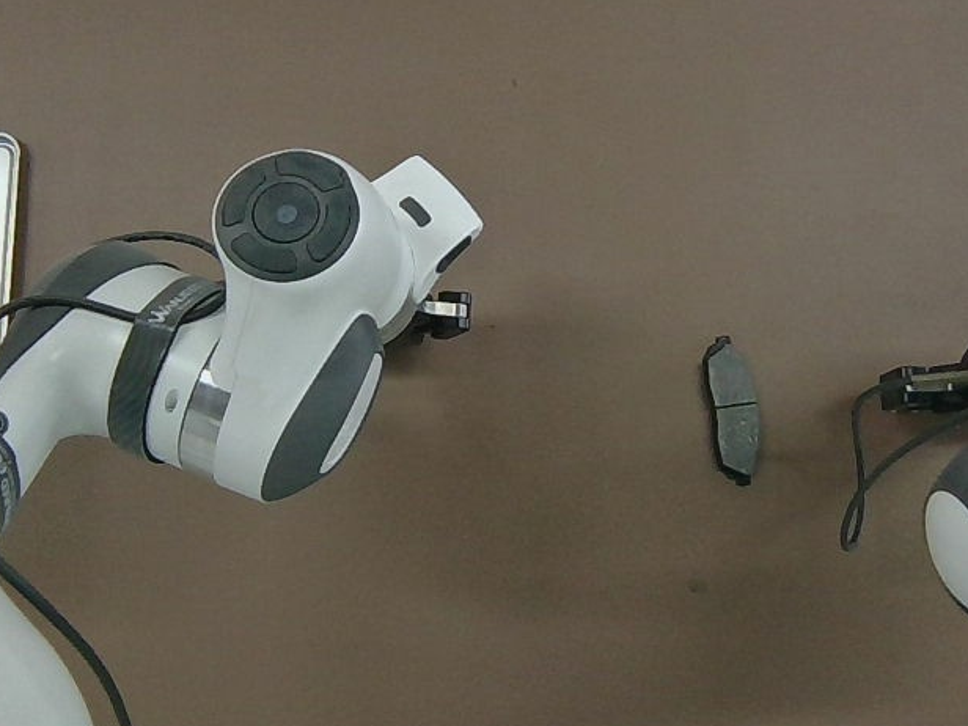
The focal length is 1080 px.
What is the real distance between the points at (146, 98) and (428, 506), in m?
0.410
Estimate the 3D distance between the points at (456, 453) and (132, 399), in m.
0.357
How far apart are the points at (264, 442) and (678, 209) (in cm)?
46.3
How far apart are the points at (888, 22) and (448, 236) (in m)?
0.479
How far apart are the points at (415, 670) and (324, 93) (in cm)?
47.1
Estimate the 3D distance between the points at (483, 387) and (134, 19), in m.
0.424
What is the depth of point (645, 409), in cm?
86.6
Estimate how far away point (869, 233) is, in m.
0.890
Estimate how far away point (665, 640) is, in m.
0.848
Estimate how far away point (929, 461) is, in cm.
86.0
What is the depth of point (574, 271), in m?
0.887
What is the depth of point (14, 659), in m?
0.402
